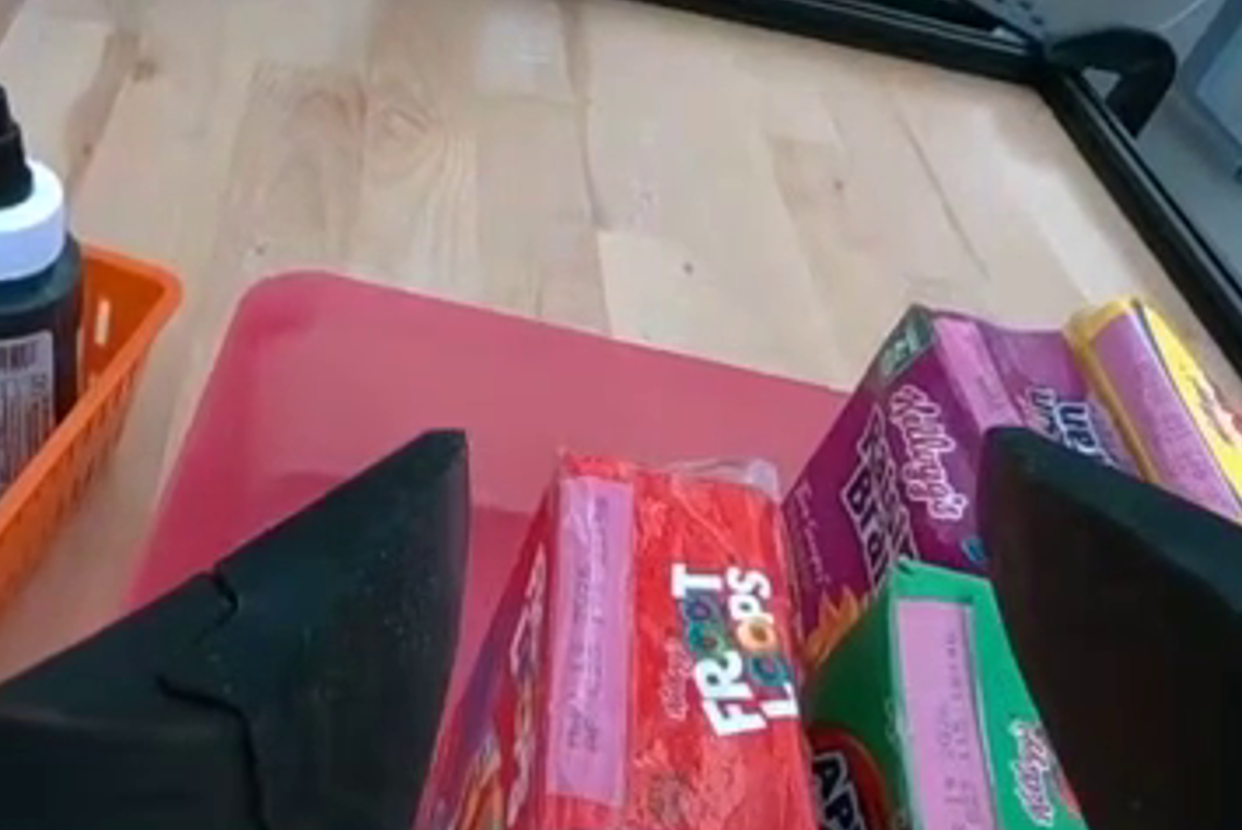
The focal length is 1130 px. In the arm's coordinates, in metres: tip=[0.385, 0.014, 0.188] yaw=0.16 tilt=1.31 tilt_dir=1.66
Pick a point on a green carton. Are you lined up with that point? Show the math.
Green carton: at (942, 796)
Spot straight below the gripper: (561, 827)
Offset right in the image: about 0.058 m
Offset up in the image: about 0.014 m
Image right, in the arm's axes = (cos(yaw), sin(yaw)) = (cos(0.16), sin(0.16)) = (0.987, 0.159)
Image up, in the arm's axes = (-sin(yaw), cos(yaw)) = (-0.159, 0.987)
Move = offset right * image right + offset up * image up = 0.058 * (0.987, 0.159) + 0.014 * (-0.159, 0.987) = (0.055, 0.023) m
Target = tip + move = (0.385, 0.014) + (0.055, 0.023) = (0.440, 0.037) m
Length of the move = sqrt(0.055^2 + 0.023^2) = 0.060 m
Lined up (within 0.02 m)? 0.060 >= 0.02, so no
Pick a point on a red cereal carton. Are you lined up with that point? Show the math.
Red cereal carton: at (617, 786)
Spot straight below the gripper: (561, 827)
Offset right in the image: about 0.007 m
Offset up in the image: about 0.007 m
Image right, in the arm's axes = (cos(yaw), sin(yaw)) = (cos(0.16), sin(0.16)) = (0.987, 0.159)
Image up, in the arm's axes = (-sin(yaw), cos(yaw)) = (-0.159, 0.987)
Move = offset right * image right + offset up * image up = 0.007 * (0.987, 0.159) + 0.007 * (-0.159, 0.987) = (0.006, 0.008) m
Target = tip + move = (0.385, 0.014) + (0.006, 0.008) = (0.391, 0.022) m
Length of the move = sqrt(0.006^2 + 0.008^2) = 0.010 m
Lined up (within 0.02 m)? 0.010 < 0.02, so yes
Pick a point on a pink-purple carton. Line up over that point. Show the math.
Pink-purple carton: at (967, 376)
Spot straight below the gripper: (561, 827)
Offset right in the image: about 0.083 m
Offset up in the image: about 0.107 m
Image right, in the arm's axes = (cos(yaw), sin(yaw)) = (cos(0.16), sin(0.16)) = (0.987, 0.159)
Image up, in the arm's axes = (-sin(yaw), cos(yaw)) = (-0.159, 0.987)
Move = offset right * image right + offset up * image up = 0.083 * (0.987, 0.159) + 0.107 * (-0.159, 0.987) = (0.065, 0.119) m
Target = tip + move = (0.385, 0.014) + (0.065, 0.119) = (0.450, 0.133) m
Length of the move = sqrt(0.065^2 + 0.119^2) = 0.136 m
Lined up to begin with (within 0.02 m)? 0.136 >= 0.02, so no
